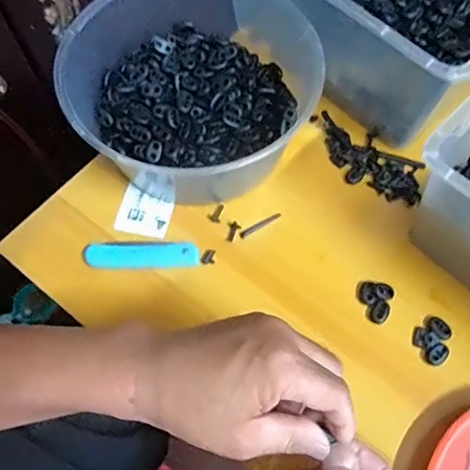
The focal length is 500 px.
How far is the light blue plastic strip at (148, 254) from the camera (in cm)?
45.6
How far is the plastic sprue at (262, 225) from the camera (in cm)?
47.6
